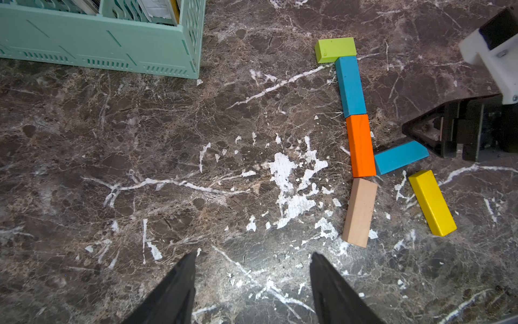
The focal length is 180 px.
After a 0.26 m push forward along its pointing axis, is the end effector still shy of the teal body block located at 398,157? Nope.
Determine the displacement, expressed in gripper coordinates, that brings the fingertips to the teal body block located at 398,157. Right: 0.224 m, down: 0.032 m and forward: 0.190 m.
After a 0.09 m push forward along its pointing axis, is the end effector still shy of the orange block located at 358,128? Yep.
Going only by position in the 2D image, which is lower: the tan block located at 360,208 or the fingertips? The fingertips.
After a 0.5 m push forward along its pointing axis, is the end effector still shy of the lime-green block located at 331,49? Nope.
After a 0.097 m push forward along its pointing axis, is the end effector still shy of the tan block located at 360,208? Yep.
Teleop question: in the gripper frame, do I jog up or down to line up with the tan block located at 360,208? Down.
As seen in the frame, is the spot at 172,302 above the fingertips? Nope.
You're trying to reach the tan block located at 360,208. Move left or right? Right.
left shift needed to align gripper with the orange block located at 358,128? Nope.
